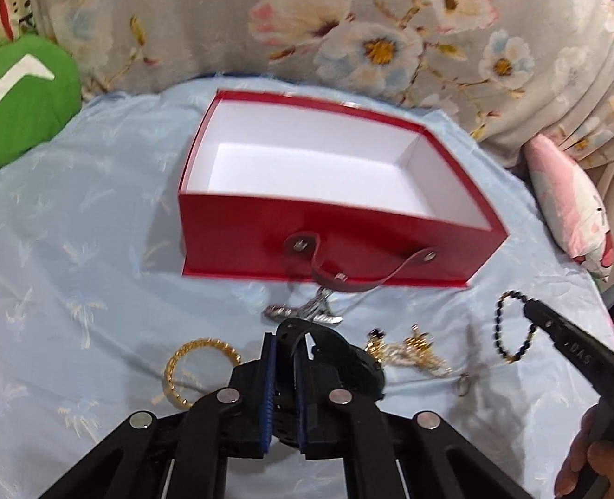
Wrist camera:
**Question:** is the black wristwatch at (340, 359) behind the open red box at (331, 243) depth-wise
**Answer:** no

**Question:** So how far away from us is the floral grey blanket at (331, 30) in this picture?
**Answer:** ~16.7 inches

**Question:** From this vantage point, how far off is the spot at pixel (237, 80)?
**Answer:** ~18.2 inches

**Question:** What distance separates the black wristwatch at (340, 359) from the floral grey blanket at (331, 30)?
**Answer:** ~21.9 inches

